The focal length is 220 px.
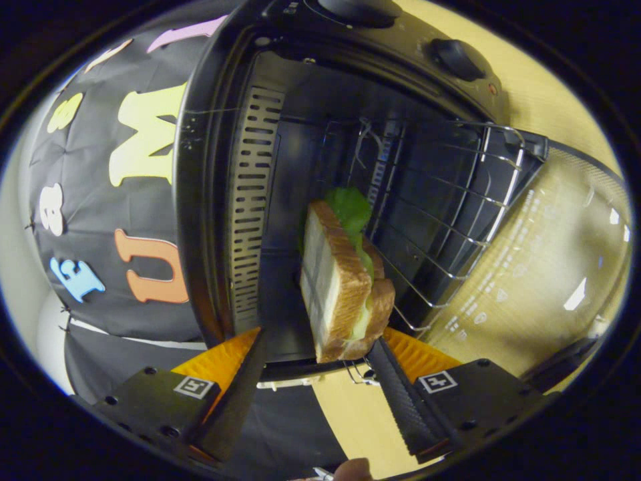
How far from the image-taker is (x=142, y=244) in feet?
1.690

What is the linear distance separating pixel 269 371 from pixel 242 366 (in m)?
0.067

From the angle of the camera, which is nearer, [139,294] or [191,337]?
[139,294]

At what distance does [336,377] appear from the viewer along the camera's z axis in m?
0.318

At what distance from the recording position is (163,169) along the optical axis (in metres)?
0.450

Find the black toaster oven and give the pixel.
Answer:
[203, 200]

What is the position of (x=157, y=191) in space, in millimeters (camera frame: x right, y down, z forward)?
(-449, -163, 471)

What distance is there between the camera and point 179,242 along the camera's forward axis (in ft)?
0.273

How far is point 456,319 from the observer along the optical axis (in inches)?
5.44

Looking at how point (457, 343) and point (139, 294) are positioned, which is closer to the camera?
point (457, 343)

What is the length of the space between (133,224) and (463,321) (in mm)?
775

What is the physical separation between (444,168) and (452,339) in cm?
15.7

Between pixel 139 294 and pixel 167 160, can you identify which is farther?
pixel 139 294

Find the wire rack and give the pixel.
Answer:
(450, 221)

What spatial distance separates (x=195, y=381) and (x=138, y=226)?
670 millimetres

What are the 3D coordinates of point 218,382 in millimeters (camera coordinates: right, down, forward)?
(-45, 72, 69)

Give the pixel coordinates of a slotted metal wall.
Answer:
(249, 200)

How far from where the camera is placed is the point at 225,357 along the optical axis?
9.3 cm

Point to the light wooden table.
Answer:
(356, 415)

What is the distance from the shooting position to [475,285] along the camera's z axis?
0.128 meters

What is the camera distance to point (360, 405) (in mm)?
235
